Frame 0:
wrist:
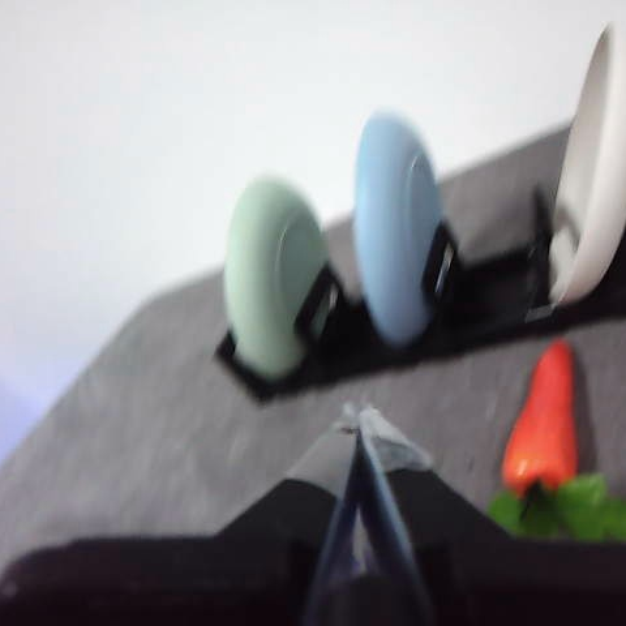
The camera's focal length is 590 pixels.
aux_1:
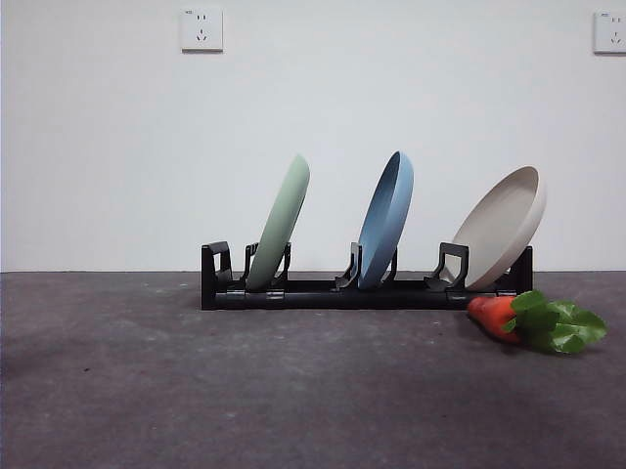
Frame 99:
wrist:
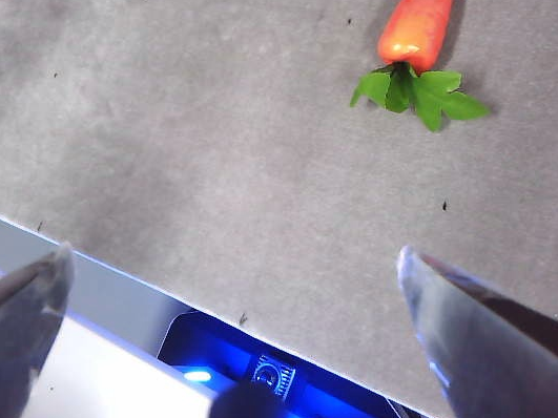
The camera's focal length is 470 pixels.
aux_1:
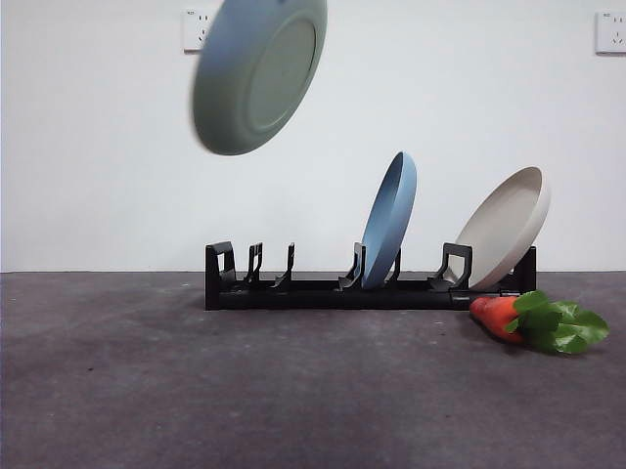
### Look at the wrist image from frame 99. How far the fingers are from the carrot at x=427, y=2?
27.5 cm from the fingertips.

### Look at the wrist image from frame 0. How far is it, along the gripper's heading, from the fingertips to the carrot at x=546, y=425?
Around 18.9 cm forward.

